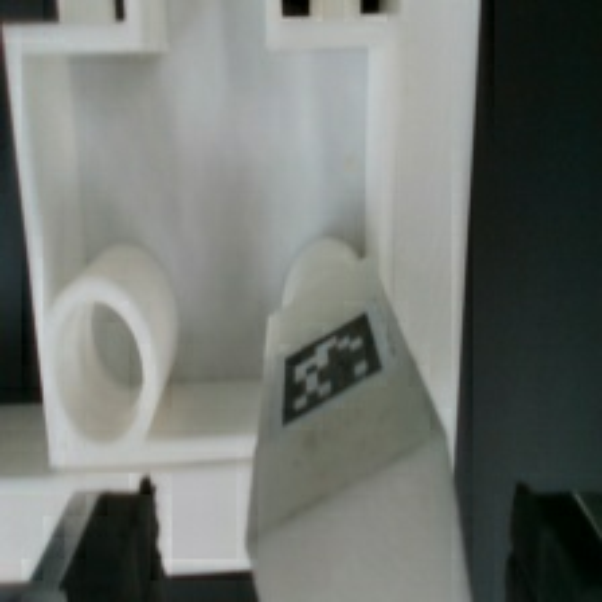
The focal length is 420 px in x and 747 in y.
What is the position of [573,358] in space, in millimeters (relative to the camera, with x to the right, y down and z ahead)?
(102, 13, 161)

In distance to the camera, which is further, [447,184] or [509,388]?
[509,388]

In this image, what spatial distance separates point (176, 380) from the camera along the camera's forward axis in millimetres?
155

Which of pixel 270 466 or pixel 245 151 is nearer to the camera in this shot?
pixel 270 466

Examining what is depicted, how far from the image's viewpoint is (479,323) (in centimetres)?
15.7

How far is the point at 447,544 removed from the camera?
0.065 m

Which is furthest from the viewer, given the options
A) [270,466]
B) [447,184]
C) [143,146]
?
[143,146]

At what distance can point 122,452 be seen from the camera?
0.427 feet

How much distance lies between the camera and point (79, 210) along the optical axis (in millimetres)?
143

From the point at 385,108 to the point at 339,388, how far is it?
0.054 meters

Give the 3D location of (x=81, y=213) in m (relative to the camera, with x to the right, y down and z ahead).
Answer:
(-0.076, -0.016, 0.144)

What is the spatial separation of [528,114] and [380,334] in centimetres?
9.2

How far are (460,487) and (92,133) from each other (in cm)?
15.3

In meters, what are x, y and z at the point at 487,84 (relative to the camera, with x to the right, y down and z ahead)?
(0.062, -0.040, 0.144)

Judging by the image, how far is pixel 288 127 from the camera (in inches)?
5.63

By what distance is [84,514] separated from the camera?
0.241ft

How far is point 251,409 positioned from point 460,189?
0.076 m

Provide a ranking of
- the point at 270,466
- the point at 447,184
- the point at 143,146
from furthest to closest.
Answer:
the point at 143,146 → the point at 447,184 → the point at 270,466

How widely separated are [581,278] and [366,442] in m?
0.128

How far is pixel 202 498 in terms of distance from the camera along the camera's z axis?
13.1 centimetres

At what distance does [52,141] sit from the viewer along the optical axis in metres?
0.128

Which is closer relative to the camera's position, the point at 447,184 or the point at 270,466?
the point at 270,466

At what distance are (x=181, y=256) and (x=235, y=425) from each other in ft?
0.132
